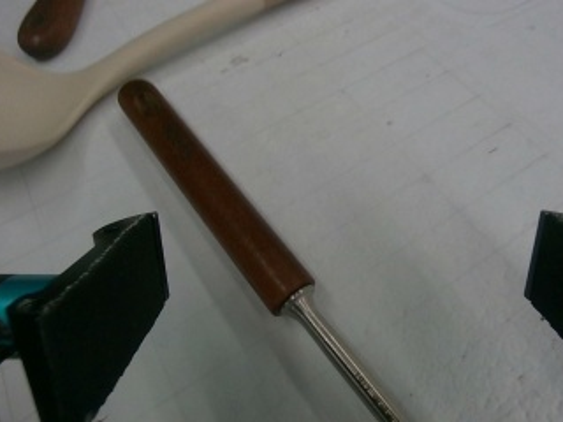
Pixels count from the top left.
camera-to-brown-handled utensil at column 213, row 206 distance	13.7 cm.
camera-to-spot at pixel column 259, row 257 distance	12.4 cm.
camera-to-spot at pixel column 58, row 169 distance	17.4 cm.
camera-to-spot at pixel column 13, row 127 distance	18.0 cm.
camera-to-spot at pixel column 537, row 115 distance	15.9 cm.
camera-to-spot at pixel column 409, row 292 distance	13.0 cm.
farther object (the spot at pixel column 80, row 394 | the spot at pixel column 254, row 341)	The spot at pixel column 254, row 341.
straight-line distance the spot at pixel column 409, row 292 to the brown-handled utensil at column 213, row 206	7.5 cm.
